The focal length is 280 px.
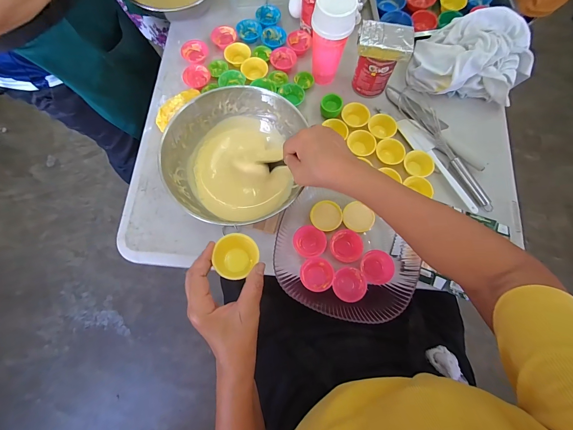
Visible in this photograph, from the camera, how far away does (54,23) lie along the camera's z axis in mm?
499

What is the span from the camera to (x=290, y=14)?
64.9 cm

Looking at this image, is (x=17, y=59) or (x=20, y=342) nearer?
(x=17, y=59)

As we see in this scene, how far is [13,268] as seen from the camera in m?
1.210

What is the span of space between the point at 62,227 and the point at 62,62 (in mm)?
1023

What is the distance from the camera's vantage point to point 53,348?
109.9 cm

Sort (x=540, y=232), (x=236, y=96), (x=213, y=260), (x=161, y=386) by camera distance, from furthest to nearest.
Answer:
(x=540, y=232)
(x=161, y=386)
(x=236, y=96)
(x=213, y=260)

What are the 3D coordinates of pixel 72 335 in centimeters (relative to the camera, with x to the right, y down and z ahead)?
(-86.8, 49.0, 112.4)

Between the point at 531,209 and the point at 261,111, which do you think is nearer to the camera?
the point at 261,111

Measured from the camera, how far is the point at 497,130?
1.864ft

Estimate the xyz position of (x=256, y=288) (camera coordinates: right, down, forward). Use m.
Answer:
(-0.035, 0.086, 0.321)

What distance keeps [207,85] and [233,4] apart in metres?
0.230

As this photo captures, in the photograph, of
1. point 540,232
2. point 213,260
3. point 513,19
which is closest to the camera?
point 213,260

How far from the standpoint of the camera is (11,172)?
1395mm

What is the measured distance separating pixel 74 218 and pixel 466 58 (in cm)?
155.0

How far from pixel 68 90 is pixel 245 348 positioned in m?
0.636

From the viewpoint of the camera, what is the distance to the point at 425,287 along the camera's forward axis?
1.616 ft

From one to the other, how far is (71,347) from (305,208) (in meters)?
1.210

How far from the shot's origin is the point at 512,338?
0.263m

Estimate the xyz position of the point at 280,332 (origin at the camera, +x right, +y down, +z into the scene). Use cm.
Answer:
(-1.1, 21.9, 51.7)

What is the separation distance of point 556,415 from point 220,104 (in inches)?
21.62

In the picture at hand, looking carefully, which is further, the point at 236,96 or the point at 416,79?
the point at 416,79

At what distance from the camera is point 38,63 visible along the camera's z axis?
51.0 cm
